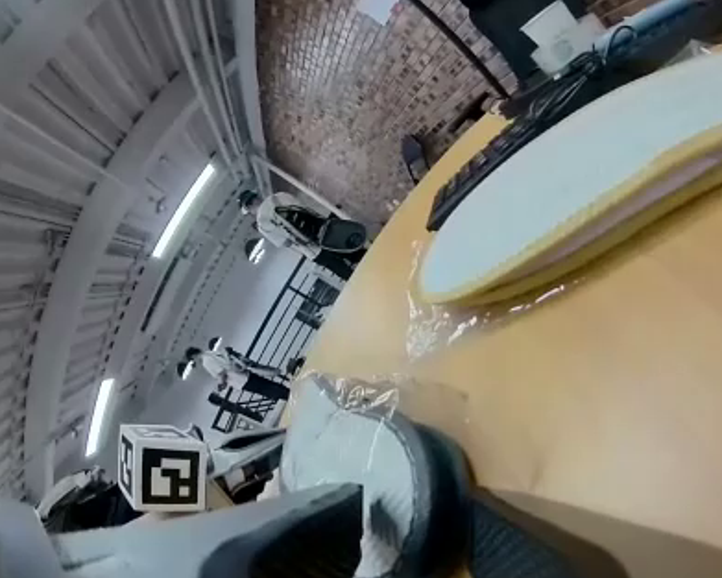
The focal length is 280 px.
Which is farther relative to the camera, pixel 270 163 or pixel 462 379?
pixel 270 163

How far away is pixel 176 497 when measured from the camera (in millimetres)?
193

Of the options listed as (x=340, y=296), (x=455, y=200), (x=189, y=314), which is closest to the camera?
(x=455, y=200)

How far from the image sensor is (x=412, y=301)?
266mm

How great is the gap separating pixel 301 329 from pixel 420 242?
14.595 ft

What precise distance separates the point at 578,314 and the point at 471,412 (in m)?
0.069

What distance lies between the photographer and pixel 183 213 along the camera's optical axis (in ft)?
10.235

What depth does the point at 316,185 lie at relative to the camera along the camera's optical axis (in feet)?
14.889

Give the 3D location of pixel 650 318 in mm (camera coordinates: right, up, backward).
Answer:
(102, -5, -68)

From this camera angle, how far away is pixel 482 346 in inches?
5.59

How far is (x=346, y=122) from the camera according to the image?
8.704 feet

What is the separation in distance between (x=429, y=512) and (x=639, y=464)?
0.240 feet

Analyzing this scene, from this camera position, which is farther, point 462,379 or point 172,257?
point 172,257

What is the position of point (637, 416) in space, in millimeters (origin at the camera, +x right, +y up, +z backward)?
(85, -36, -54)

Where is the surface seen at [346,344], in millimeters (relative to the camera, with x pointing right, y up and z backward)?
(-22, -77, -390)

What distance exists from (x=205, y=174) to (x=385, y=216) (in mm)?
2374

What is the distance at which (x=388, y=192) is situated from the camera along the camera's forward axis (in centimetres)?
346.2

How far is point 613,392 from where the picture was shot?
66 mm

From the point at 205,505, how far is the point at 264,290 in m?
4.856

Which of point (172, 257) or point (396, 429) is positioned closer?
point (396, 429)

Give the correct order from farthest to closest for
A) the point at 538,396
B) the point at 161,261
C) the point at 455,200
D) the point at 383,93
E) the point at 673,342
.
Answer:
the point at 161,261 > the point at 383,93 > the point at 455,200 > the point at 538,396 > the point at 673,342

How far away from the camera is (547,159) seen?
0.445 ft

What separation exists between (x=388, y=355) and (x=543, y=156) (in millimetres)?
195
